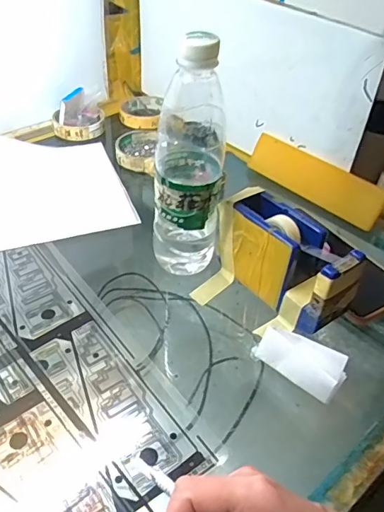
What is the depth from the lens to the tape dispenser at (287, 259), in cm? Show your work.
Edges: (232, 205), (357, 291)
Actual size across the view ≈ 14.1 cm
Size in the image = √((357 - 232)² + (291 - 205)²) = 152 px
Focal length ≈ 460 px
Distance = focal length · actual size / size in the image = 460 · 14.1 / 152 = 42.7 cm
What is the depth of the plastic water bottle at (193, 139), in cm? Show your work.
Edges: (194, 31), (185, 275)
Actual size across the view ≈ 22.5 cm
Size in the image = √((194 - 185)² + (275 - 31)²) = 244 px
Distance = focal length · actual size / size in the image = 460 · 22.5 / 244 = 42.4 cm
